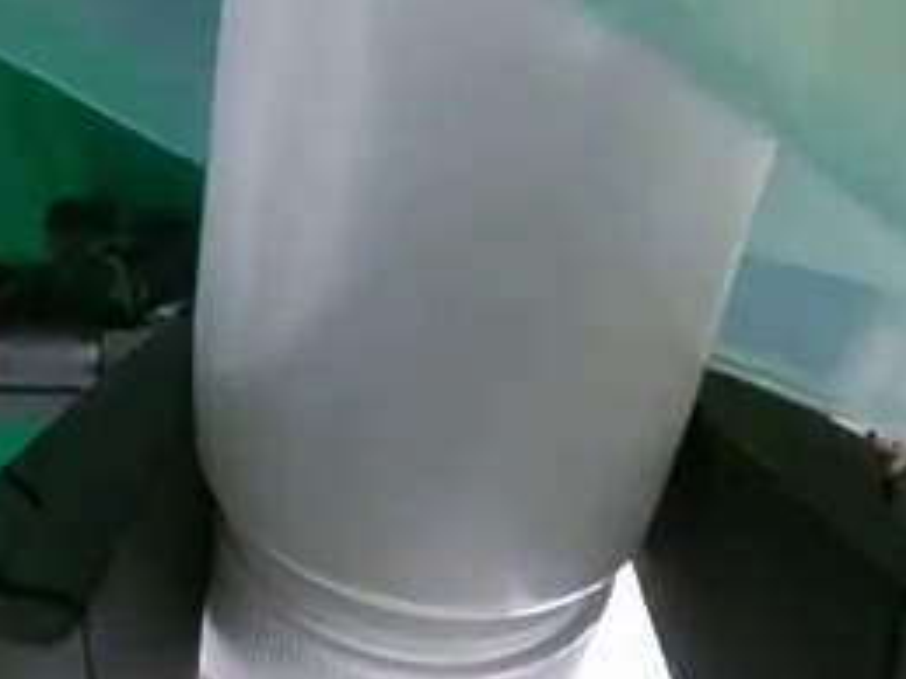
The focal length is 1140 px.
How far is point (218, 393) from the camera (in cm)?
8.5
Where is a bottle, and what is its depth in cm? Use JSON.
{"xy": [432, 383], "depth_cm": 7.4}
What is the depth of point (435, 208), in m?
0.07
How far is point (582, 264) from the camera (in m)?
0.07
